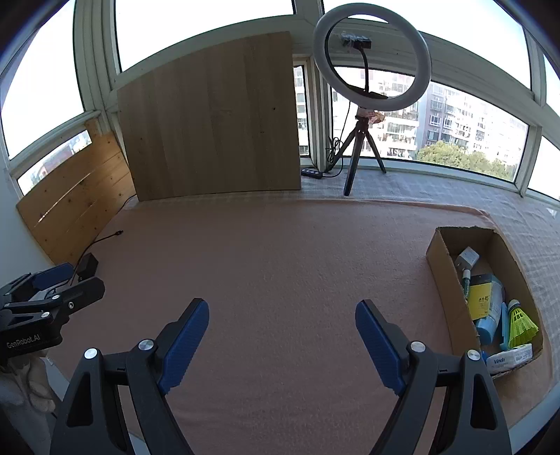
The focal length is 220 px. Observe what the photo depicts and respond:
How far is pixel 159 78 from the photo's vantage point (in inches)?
15.36

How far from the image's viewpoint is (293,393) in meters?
0.21

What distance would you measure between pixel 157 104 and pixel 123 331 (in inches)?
22.32

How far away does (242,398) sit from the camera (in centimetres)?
21.0

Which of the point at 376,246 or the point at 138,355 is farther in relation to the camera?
the point at 376,246

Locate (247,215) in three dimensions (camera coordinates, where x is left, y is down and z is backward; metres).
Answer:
(0.075, -0.061, -0.476)

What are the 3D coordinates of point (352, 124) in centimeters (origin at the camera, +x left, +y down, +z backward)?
(-20.0, -33.3, -51.6)

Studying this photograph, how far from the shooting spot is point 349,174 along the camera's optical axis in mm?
479

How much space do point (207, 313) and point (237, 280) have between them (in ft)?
0.79

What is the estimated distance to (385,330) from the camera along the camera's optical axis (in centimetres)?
7.9

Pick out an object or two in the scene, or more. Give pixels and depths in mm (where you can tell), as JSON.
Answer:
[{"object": "cardboard box", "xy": [442, 280], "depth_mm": 264}, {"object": "yellow shuttlecock", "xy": [522, 320]}, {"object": "pink-covered worktop", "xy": [280, 263], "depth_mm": 365}, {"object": "tissue pack", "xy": [509, 357]}, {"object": "blue bottle", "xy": [488, 324]}]

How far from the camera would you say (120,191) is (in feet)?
1.99

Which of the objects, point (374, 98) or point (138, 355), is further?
point (374, 98)

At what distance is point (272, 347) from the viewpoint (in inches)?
10.24

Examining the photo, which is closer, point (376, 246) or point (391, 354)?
point (391, 354)

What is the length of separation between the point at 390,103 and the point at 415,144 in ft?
0.91

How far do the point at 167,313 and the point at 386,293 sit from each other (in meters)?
0.35

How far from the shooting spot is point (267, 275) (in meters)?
0.35
